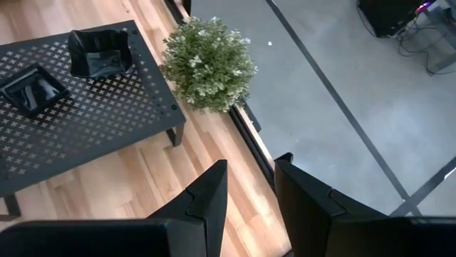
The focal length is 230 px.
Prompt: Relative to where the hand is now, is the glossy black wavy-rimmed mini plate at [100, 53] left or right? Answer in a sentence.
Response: To bring the tool in line with the glossy black wavy-rimmed mini plate at [100, 53], nudge it left.

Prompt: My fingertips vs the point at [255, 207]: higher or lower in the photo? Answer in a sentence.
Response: The fingertips are higher in the photo.

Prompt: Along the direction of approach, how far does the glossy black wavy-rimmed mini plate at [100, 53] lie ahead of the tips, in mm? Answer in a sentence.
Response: The approach depth from the fingertips to the glossy black wavy-rimmed mini plate at [100, 53] is about 316 mm.

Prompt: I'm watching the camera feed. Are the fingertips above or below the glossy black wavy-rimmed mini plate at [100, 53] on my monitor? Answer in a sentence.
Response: In the picture, the fingertips are below the glossy black wavy-rimmed mini plate at [100, 53].

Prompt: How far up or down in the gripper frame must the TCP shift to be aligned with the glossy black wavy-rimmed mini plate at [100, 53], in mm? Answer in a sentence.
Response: Relative to where the jaws point in the wrist view, the glossy black wavy-rimmed mini plate at [100, 53] is 38 mm up.

